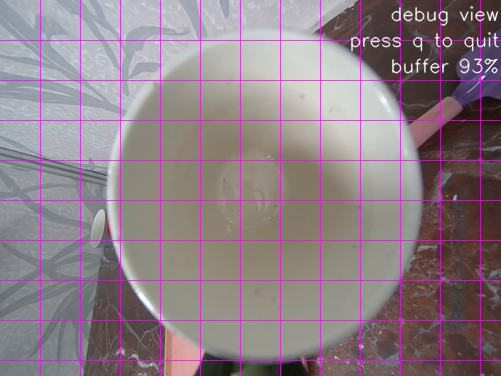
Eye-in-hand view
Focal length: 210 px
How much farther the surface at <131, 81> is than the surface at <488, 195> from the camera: 26 cm.
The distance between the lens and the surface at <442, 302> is 19 cm.
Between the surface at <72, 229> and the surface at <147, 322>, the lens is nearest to the surface at <147, 322>.
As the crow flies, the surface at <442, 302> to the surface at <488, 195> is 9 cm.
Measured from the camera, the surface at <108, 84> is 45 cm away.
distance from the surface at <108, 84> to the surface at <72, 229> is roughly 53 cm
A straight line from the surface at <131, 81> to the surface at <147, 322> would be 48 cm long.
